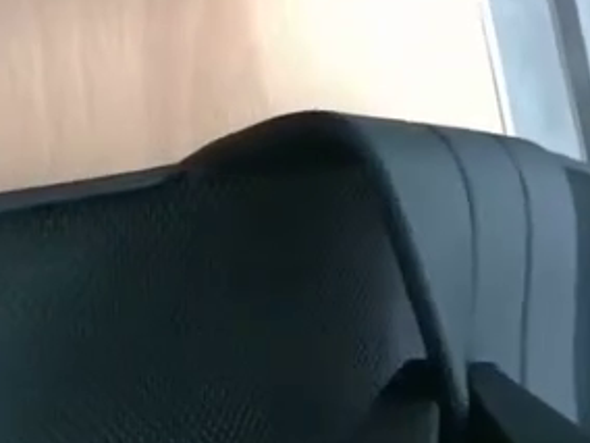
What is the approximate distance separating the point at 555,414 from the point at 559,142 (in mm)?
1515

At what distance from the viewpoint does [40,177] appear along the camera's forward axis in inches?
5.58

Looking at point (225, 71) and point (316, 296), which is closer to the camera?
point (316, 296)

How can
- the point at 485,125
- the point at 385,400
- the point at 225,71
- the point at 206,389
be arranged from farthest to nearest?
the point at 485,125 → the point at 225,71 → the point at 206,389 → the point at 385,400

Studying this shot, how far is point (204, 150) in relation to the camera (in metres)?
0.143

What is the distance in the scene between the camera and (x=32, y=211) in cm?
13.2

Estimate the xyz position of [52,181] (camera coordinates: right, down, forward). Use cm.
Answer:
(-4.7, -0.7, 14.2)

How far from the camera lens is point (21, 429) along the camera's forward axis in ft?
0.389

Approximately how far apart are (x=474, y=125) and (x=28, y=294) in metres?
0.123

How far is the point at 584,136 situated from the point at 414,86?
1.478 m

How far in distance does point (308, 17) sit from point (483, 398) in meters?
0.115

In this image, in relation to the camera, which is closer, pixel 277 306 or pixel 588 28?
pixel 277 306

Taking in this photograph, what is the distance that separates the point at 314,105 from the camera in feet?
0.556

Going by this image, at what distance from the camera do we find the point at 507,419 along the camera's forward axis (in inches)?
3.09

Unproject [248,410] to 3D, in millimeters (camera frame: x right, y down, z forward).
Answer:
(-8, 35, 125)

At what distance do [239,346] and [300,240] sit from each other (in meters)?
0.024

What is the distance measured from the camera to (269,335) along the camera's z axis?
13.0 cm

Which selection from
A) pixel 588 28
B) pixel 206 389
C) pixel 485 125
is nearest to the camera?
pixel 206 389

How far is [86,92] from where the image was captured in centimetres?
14.8

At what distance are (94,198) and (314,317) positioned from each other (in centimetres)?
4.7

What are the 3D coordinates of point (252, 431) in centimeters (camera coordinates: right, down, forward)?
(-0.7, 3.8, 12.4)

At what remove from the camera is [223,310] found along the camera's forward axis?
13.0 centimetres

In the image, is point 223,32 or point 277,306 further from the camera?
point 223,32
